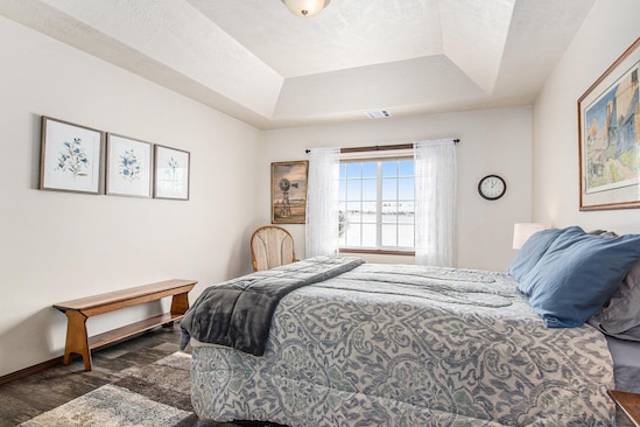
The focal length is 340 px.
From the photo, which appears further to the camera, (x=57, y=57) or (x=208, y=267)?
(x=208, y=267)

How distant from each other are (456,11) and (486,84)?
44.4 inches

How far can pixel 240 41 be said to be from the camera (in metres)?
3.36

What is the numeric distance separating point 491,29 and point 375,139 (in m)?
2.17

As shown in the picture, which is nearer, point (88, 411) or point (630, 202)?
point (630, 202)

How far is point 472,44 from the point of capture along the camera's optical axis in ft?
9.47

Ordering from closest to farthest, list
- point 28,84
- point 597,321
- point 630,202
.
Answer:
point 597,321 < point 630,202 < point 28,84

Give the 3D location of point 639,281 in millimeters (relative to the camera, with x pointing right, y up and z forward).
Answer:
(1250, -267, 1264)

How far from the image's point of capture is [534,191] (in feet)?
12.2

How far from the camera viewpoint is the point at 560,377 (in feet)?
4.10

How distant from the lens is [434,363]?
1.43 meters

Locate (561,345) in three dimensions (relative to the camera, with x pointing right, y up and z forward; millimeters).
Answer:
(946, -518, 1276)

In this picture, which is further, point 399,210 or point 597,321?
point 399,210

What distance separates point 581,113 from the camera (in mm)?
2265

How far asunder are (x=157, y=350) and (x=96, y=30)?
260cm

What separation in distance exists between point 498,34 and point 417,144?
1866 millimetres

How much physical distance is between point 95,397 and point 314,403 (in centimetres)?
157

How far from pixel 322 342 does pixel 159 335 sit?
2.49 metres

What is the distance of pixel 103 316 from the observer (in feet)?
10.4

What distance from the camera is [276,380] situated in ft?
5.69

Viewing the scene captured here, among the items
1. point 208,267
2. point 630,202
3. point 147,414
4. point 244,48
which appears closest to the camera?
point 630,202

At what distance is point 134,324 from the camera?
3.35m

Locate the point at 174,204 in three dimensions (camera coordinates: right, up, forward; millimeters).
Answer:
(-1601, 92, 3883)
